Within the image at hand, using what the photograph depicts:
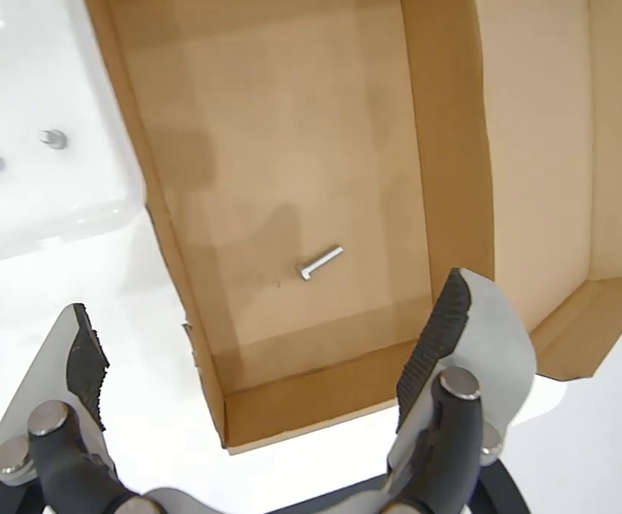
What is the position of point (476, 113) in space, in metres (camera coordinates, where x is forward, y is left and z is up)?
(0.245, -0.105, 0.092)

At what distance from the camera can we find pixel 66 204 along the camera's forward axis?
241 mm

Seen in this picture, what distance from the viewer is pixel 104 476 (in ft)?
0.204

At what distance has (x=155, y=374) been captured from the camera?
11.08 inches

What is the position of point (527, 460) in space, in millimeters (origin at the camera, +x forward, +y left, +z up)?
(1501, -917, -866)

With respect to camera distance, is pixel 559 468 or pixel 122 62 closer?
pixel 122 62

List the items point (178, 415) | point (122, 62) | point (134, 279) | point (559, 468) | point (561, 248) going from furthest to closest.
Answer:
point (559, 468)
point (561, 248)
point (178, 415)
point (134, 279)
point (122, 62)

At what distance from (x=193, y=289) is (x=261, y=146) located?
121 mm

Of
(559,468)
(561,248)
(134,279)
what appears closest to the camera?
(134,279)

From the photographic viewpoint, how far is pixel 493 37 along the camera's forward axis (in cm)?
23.7

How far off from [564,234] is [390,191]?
18.0 cm

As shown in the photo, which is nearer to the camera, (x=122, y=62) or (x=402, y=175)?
(x=122, y=62)

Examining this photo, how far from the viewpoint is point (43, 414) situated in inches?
2.77

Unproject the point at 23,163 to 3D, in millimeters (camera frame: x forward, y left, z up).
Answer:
(230, 199, 65)

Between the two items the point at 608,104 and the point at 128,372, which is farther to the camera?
the point at 608,104

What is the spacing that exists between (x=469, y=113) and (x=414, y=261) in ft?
0.401

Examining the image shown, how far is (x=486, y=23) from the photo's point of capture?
0.231m

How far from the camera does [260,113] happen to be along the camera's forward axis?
10.38 inches

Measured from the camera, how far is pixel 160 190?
0.831 feet

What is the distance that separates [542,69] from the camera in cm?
28.7

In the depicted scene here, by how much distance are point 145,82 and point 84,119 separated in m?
0.048

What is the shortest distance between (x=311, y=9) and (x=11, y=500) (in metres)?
0.304

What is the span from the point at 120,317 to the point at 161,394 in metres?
0.076
